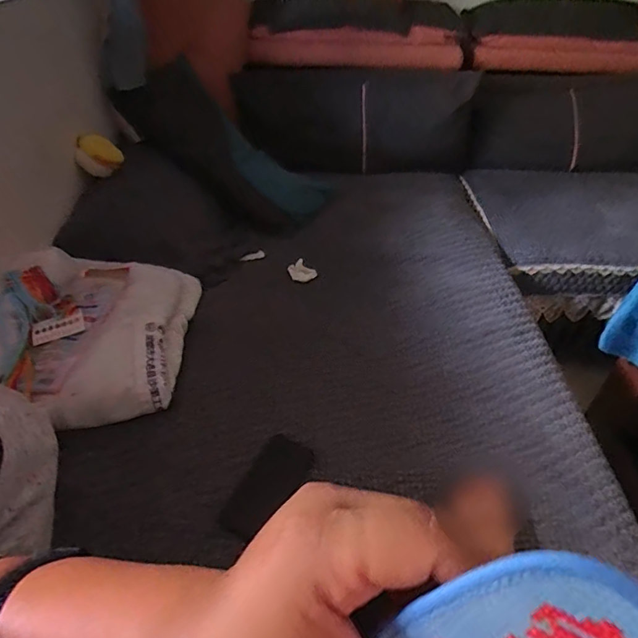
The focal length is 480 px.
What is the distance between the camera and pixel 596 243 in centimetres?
132.1

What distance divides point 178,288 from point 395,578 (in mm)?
946

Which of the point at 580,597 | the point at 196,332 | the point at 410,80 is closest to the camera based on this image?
the point at 580,597

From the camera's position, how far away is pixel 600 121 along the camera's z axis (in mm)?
1842

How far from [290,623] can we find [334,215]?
122.9 centimetres

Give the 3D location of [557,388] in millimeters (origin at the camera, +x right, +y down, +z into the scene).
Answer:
(458, 134, 925)

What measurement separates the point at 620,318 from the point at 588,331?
0.33m

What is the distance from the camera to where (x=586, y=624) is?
0.12 meters

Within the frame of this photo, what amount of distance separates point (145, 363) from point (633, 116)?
1.99 meters

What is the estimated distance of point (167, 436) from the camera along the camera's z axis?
0.80 m

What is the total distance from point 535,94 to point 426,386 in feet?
4.89

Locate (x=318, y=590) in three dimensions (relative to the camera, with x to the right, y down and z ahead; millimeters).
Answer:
(0, 80, 142)

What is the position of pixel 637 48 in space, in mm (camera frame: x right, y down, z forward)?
(1159, -986, 1754)

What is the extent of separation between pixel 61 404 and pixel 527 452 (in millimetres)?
757

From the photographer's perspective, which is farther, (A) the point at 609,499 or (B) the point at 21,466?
(A) the point at 609,499

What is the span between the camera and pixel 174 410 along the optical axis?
2.651 ft

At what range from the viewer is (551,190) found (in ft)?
5.42

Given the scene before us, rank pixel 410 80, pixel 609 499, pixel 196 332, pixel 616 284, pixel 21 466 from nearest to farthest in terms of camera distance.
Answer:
1. pixel 21 466
2. pixel 609 499
3. pixel 196 332
4. pixel 616 284
5. pixel 410 80

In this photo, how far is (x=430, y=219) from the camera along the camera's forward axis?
1.41m

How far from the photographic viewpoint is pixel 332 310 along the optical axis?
105.1 centimetres

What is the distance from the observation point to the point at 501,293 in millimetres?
1149

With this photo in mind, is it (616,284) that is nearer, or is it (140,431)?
(140,431)

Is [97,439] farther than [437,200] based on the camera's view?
No
